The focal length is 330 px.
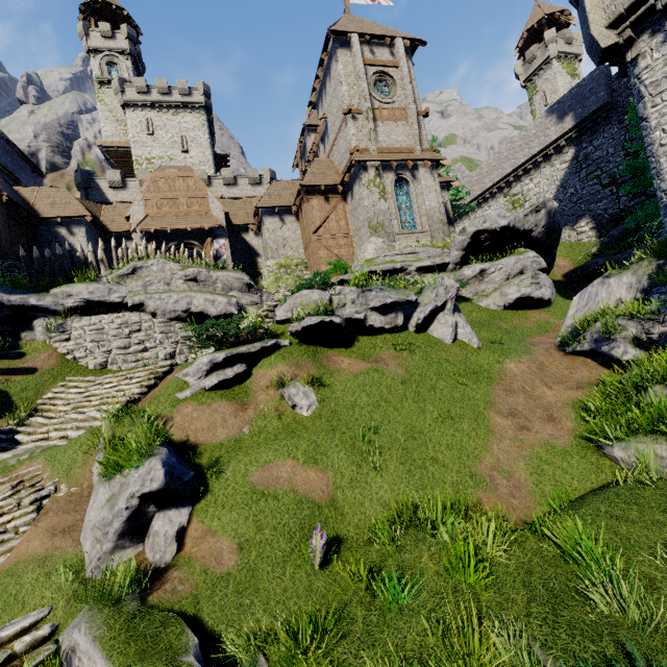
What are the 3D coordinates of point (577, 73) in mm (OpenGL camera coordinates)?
(35335, 37596, -48219)

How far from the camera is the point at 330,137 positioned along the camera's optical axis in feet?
85.5

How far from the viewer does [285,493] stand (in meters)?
7.59

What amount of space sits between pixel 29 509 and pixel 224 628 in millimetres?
5223

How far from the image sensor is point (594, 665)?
3904 mm

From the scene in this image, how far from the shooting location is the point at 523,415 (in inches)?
384

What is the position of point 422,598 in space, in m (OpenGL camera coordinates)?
(1.48, -4.42, -5.55)

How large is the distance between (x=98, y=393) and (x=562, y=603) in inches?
543

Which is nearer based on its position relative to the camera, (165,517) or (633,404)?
(165,517)

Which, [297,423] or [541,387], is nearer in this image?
[297,423]

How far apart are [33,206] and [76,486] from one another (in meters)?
23.4

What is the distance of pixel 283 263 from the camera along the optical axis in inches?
1018

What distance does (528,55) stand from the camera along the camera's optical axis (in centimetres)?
4959

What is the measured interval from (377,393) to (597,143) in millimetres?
26091

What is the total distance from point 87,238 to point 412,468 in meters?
25.8

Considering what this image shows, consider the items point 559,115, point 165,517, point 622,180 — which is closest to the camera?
point 165,517

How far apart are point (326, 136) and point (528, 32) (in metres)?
48.6

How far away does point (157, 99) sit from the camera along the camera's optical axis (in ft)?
144

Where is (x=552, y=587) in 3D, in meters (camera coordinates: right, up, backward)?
(3.46, -4.00, -5.26)

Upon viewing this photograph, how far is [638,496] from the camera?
259 inches

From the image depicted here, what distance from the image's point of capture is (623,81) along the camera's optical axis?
21.3 m

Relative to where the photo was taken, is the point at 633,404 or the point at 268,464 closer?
the point at 268,464

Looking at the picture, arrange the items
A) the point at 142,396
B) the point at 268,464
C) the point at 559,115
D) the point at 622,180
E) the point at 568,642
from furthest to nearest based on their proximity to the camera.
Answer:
1. the point at 559,115
2. the point at 622,180
3. the point at 142,396
4. the point at 268,464
5. the point at 568,642
